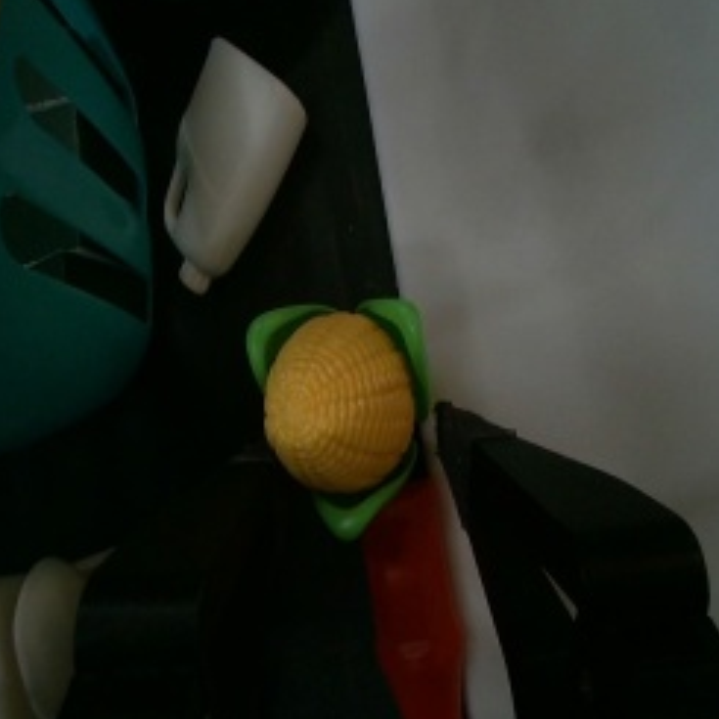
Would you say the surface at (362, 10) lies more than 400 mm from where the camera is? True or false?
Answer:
false
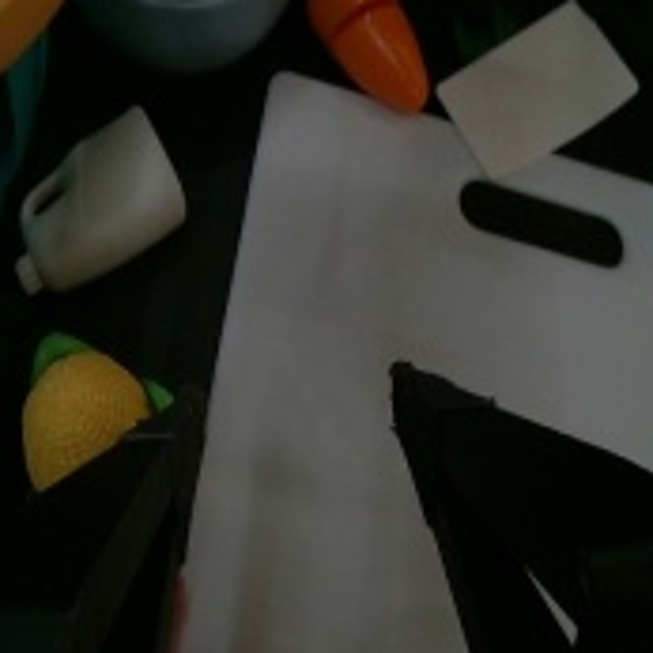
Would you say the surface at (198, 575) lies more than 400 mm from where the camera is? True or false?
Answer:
false
